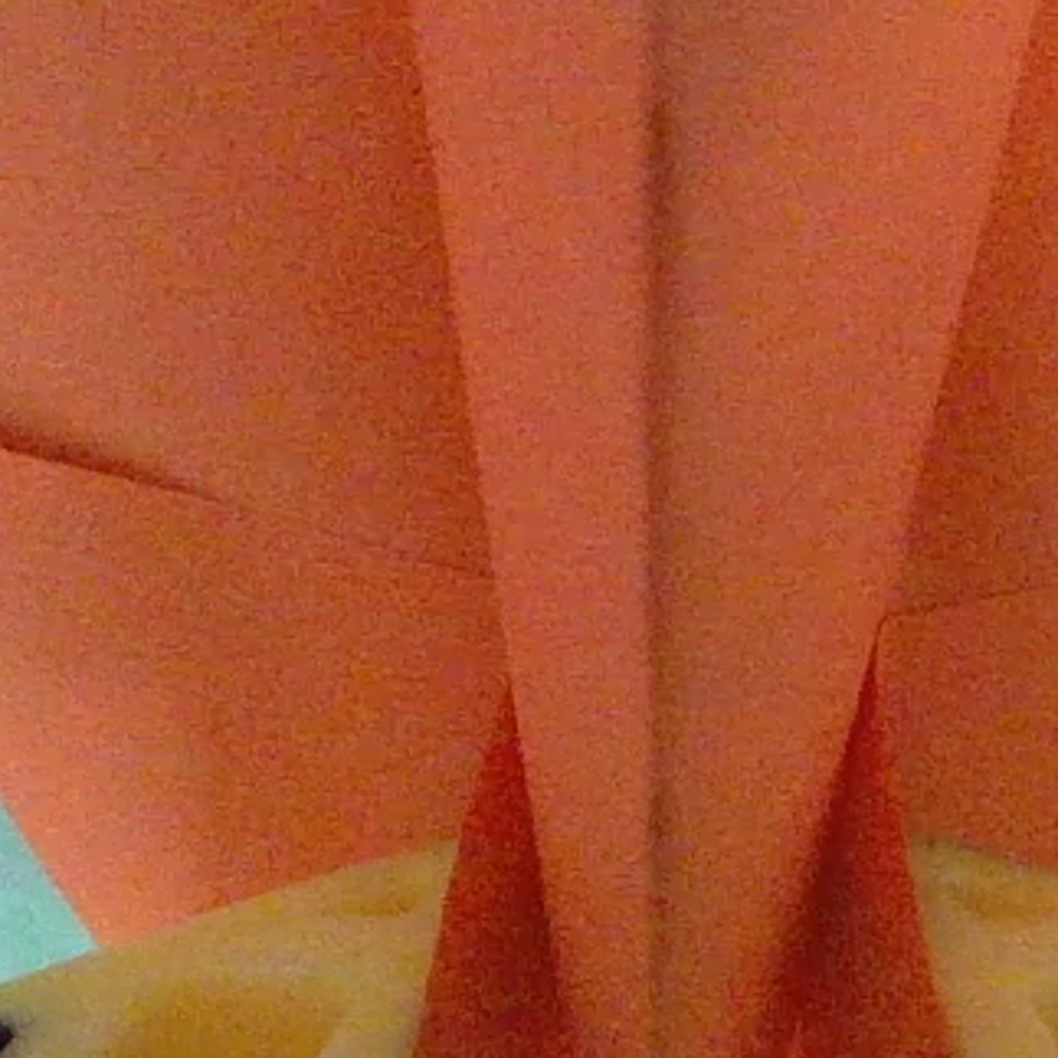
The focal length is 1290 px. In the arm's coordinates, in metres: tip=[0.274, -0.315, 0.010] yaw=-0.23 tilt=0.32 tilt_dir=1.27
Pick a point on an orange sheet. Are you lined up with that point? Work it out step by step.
Orange sheet: pixel (276, 306)
Spot straight below the gripper: (689, 820)
Error right in the image ≈ -0.027 m
Error up in the image ≈ 0.039 m
Image right, in the arm's axes = (cos(yaw), sin(yaw)) = (cos(-0.23), sin(-0.23)) = (0.974, -0.228)
Image up, in the arm's axes = (-sin(yaw), cos(yaw)) = (0.228, 0.974)
Move = error right * image right + error up * image up = -0.027 * (0.974, -0.228) + 0.039 * (0.228, 0.974) = (-0.017, 0.044) m
New position = tip + move = (0.274, -0.315) + (-0.017, 0.044) = (0.257, -0.271) m
Length of the move = sqrt((-0.017)^2 + 0.044^2) = 0.047 m
Lined up (within 0.02 m)? 0.047 >= 0.02, so no
